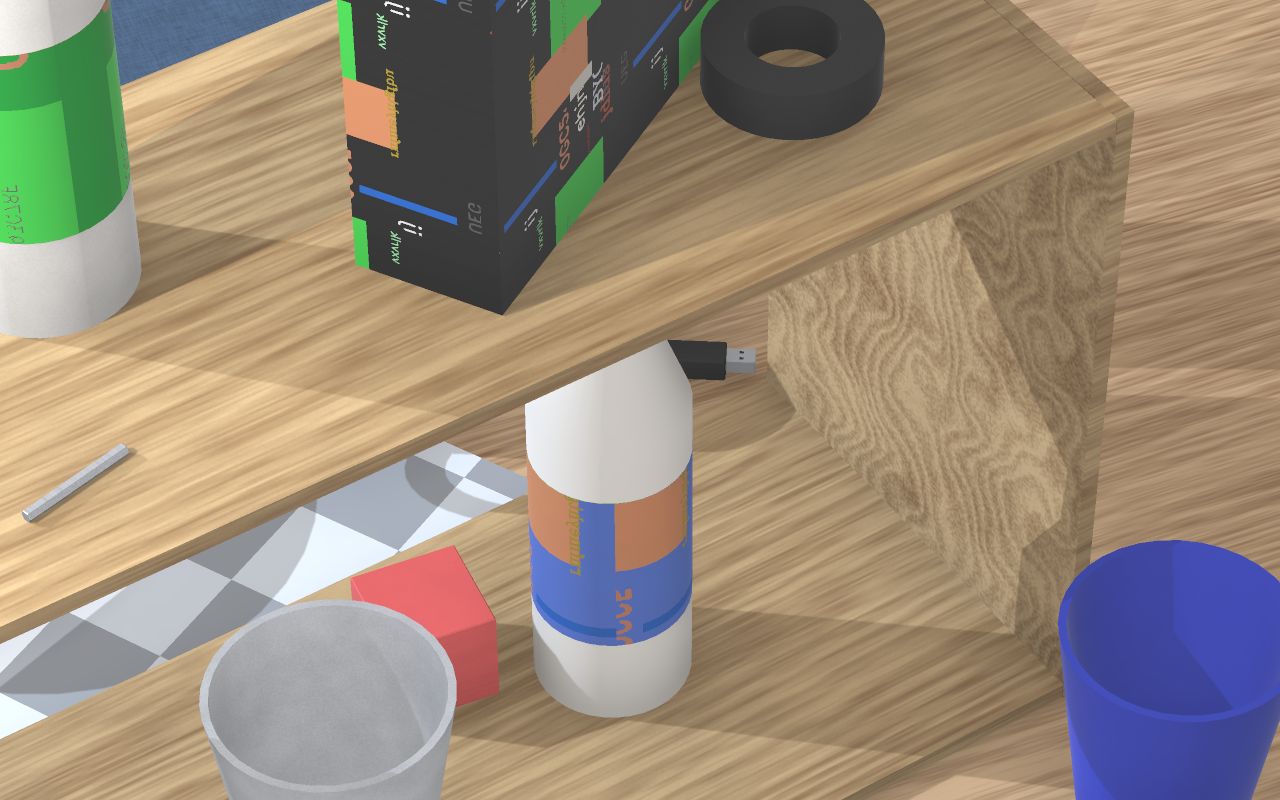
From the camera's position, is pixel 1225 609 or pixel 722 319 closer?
pixel 1225 609

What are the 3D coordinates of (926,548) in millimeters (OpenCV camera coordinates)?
(111, 58, 1660)

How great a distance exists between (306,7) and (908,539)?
145.2cm

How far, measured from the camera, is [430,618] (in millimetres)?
1578

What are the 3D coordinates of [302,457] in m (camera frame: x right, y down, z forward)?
(-0.103, 0.018, 1.301)

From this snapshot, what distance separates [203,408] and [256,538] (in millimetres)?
363

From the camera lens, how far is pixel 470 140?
1.299 metres

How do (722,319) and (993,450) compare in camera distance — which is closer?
(993,450)

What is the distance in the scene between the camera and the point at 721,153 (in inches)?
55.13

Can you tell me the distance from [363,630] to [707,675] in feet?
0.514

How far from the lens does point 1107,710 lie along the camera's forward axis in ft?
4.879

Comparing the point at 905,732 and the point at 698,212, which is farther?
the point at 905,732

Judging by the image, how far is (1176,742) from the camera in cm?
148.4

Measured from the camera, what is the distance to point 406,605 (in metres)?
1.583

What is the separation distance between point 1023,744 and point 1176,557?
10.7 centimetres

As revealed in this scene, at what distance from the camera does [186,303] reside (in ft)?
4.431

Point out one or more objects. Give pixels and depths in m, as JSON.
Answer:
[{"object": "plug", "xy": [712, 359], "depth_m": 1.731}]

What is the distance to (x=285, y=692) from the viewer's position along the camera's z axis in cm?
153.2
